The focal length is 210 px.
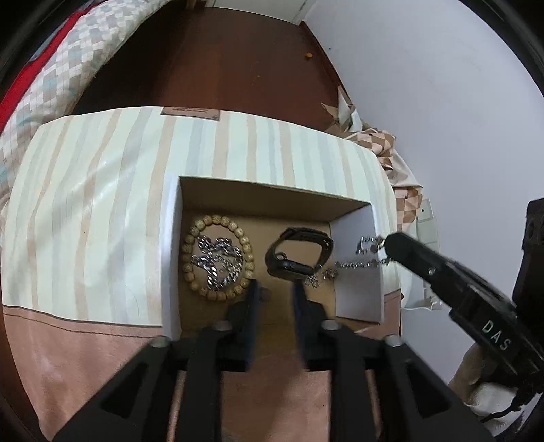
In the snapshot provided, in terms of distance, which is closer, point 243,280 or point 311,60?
point 243,280

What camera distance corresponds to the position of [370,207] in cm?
18.4

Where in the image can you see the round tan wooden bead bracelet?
[218,255]

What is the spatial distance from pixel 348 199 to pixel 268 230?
84mm

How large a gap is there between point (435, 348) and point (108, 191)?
105.1cm

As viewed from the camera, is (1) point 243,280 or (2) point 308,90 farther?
(2) point 308,90

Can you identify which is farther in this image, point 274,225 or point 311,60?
point 311,60

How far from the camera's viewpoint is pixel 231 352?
0.218 feet

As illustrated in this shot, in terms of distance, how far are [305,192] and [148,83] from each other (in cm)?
97.4

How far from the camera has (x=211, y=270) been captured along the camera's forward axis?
17.9 centimetres

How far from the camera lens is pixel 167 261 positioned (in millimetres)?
108

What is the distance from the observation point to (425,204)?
65.0 centimetres

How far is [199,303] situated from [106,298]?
9.1cm

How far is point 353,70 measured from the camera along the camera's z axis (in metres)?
0.895

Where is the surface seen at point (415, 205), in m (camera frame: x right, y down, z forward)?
(0.498, -0.090, 0.610)

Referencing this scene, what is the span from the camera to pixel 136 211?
16.4cm

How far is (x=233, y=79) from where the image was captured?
0.795 metres

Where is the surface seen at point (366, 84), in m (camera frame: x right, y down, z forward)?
(0.499, -0.793, 0.835)

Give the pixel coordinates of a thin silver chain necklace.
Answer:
(357,264)
